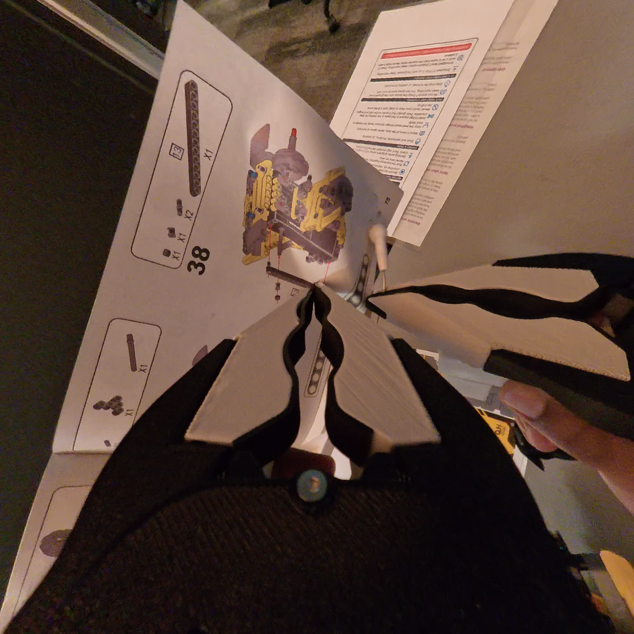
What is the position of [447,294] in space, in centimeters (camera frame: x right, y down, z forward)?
(6.8, -1.2, 13.9)

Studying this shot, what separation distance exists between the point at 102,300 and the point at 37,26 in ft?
0.304

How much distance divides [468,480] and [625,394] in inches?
3.04

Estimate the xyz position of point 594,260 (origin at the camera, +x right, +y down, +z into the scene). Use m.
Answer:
(0.136, -0.028, 0.130)

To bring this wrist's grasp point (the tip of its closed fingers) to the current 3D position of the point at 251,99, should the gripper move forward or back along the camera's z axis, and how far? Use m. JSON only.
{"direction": "back", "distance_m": 0.042}

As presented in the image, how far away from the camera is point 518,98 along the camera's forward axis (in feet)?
0.863

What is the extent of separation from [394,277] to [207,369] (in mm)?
265

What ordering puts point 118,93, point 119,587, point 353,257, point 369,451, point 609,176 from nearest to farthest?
point 119,587
point 369,451
point 118,93
point 353,257
point 609,176

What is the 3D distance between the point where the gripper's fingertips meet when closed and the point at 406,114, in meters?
0.315

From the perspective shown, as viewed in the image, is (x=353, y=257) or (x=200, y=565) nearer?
(x=200, y=565)

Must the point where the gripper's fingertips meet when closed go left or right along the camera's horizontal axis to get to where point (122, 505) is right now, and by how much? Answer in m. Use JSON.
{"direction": "left", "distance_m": 0.038}

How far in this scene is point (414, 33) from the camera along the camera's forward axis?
0.337 metres

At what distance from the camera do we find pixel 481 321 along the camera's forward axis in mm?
117

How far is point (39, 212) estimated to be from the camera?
0.090 metres

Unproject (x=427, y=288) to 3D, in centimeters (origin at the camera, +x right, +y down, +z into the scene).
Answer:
(5.8, -1.5, 14.1)

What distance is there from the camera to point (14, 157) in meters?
0.086

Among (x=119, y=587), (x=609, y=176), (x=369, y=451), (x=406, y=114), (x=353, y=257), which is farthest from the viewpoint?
(x=406, y=114)

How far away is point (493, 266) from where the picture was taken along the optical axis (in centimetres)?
13.9

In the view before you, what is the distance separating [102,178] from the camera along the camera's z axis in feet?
0.316

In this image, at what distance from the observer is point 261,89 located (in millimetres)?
112

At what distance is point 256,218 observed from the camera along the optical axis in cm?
11.9

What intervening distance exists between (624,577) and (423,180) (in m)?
0.341

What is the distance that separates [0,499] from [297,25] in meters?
2.374

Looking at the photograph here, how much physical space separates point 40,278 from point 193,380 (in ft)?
0.226

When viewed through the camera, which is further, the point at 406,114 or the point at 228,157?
the point at 406,114

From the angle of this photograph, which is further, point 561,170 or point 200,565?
point 561,170

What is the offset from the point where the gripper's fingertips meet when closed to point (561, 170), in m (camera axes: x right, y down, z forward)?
(0.218, -0.116, 0.084)
